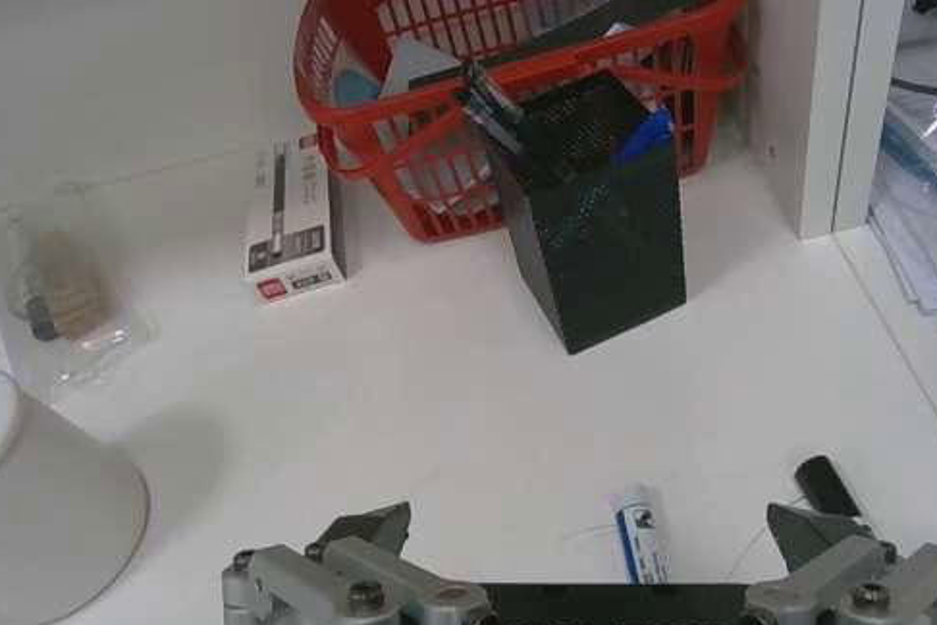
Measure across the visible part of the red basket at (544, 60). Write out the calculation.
Actual size ≈ 22.5 cm
Edges: (317, 124), (744, 4)
Size in pixels = √((744 − 317)² + (124 − 4)²) = 444 px
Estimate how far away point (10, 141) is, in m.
0.555
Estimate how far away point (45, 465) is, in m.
0.327
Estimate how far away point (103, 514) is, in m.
0.355
